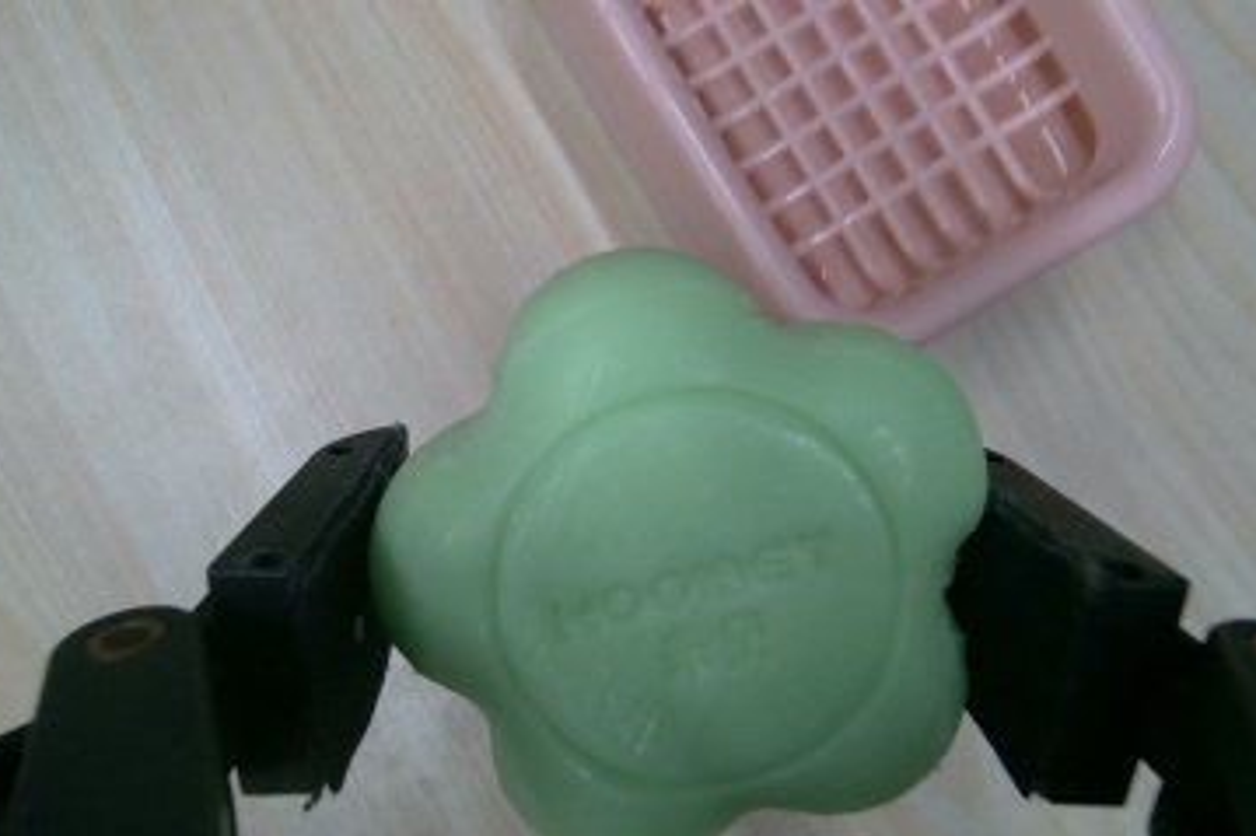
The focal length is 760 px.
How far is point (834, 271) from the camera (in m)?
0.150
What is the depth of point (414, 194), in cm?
16.8
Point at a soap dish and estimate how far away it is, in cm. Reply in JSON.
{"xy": [886, 141], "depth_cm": 15.3}
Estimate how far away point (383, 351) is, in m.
0.166
